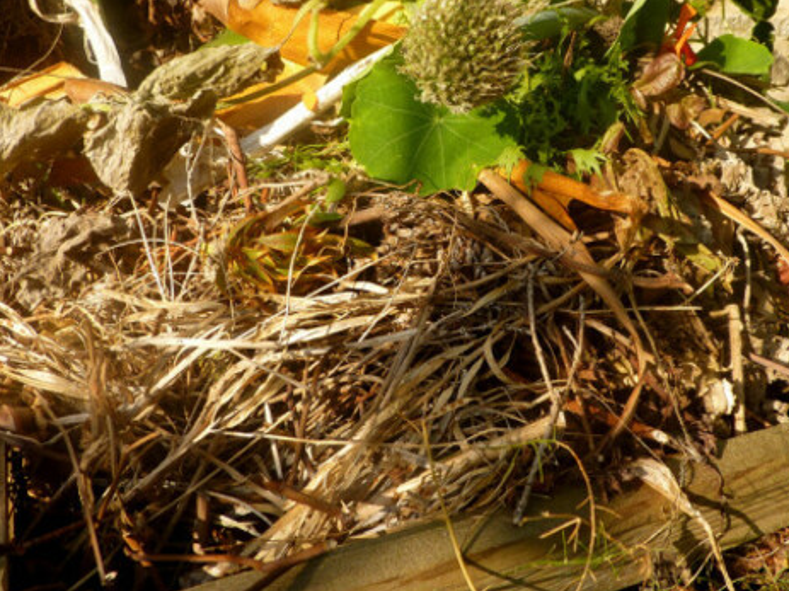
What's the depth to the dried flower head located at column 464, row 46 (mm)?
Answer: The dried flower head located at column 464, row 46 is at a depth of 599 mm.
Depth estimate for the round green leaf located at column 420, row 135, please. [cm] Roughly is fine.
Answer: The camera is separated from the round green leaf located at column 420, row 135 by 65 cm.
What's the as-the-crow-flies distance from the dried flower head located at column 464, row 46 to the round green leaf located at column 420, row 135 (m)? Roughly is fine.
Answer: Measured point to point, the dried flower head located at column 464, row 46 and the round green leaf located at column 420, row 135 are 0.08 m apart.
